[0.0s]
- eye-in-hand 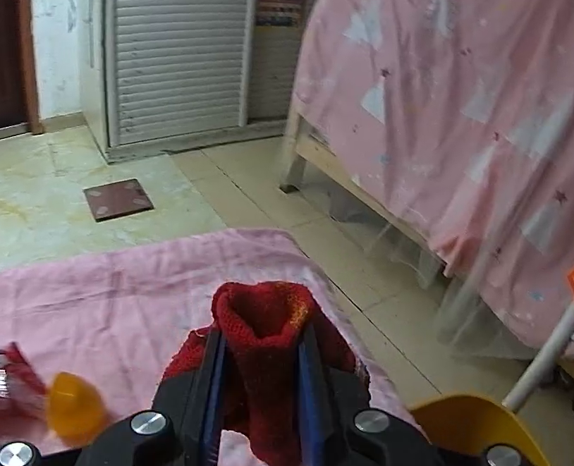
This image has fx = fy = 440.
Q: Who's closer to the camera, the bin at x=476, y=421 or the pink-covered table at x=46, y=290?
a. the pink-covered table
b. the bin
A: a.
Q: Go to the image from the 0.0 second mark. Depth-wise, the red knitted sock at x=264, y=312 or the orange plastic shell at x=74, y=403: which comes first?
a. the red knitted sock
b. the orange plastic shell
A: a.
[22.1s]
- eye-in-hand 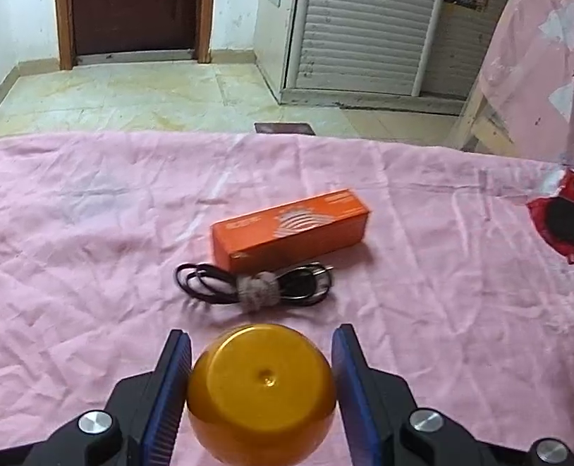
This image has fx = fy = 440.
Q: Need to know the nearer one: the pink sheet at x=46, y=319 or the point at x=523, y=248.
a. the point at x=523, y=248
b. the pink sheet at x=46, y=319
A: b.
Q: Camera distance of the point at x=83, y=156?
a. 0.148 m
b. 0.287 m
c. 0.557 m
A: b.
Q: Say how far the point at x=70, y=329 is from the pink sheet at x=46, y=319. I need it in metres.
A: 0.015 m
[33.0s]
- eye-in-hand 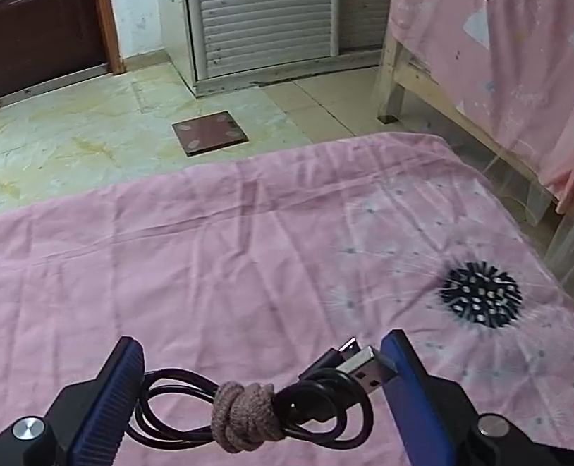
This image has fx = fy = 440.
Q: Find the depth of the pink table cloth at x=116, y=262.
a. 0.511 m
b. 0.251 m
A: b.
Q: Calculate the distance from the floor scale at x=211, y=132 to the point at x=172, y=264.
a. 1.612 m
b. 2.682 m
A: a.
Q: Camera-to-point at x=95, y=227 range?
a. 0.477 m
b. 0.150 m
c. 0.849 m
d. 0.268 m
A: d.
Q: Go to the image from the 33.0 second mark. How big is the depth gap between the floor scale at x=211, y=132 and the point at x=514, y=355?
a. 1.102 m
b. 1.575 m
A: b.
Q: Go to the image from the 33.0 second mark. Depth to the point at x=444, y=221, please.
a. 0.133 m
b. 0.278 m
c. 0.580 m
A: b.
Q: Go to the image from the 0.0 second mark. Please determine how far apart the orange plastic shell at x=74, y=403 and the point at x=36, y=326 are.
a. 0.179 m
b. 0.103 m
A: b.
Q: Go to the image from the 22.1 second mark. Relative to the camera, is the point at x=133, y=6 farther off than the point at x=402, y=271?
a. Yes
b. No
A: a.
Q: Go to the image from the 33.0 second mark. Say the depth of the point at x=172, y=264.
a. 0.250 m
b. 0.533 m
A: a.
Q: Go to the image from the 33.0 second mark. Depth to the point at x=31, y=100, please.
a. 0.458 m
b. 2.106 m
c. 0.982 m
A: b.
